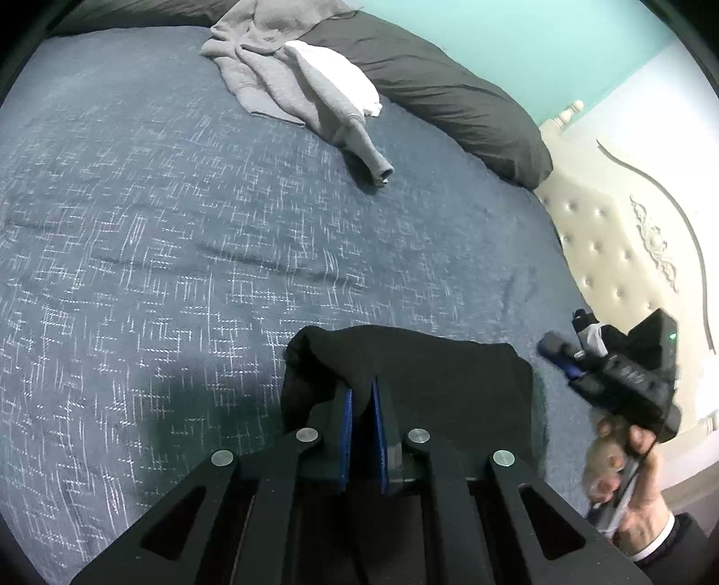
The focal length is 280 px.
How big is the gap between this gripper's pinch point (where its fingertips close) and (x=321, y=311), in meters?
0.07

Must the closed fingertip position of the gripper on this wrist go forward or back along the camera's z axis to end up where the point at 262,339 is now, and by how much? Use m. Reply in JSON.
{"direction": "forward", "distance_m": 0.021}

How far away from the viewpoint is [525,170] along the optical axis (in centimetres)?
76.2

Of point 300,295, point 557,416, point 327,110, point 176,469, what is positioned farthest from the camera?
point 557,416

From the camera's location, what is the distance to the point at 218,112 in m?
0.21

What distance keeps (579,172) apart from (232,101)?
3.930 ft

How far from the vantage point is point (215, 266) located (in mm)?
152

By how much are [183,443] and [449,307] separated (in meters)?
0.26

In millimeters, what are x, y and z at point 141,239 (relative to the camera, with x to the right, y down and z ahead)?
(-133, -41, 126)

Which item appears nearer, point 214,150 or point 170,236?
point 170,236

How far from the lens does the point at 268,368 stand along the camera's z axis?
14.6cm

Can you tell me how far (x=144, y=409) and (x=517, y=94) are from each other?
1.35 meters

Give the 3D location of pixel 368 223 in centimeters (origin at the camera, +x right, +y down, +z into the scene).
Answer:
(0.8, -8.1, 26.3)

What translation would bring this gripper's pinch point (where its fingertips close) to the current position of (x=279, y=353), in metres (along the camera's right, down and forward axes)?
(-0.046, -0.008, 0.023)

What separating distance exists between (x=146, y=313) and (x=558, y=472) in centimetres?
51.3

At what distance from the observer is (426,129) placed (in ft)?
1.93

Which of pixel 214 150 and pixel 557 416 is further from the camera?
pixel 557 416

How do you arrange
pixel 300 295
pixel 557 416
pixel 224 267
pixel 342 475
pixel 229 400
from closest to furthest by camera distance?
pixel 342 475 < pixel 229 400 < pixel 224 267 < pixel 300 295 < pixel 557 416

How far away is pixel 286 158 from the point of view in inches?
9.27

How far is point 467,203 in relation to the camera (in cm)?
47.5

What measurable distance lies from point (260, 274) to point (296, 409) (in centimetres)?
8.7

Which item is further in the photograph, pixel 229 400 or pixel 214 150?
pixel 214 150

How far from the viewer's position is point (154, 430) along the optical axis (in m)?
0.09

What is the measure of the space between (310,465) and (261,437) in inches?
2.97

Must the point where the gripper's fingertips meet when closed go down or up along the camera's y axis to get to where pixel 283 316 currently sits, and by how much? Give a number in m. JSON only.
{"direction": "up", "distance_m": 0.029}

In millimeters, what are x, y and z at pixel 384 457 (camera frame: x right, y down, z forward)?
(7, 41, 68)

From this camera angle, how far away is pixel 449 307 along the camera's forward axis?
0.909 feet
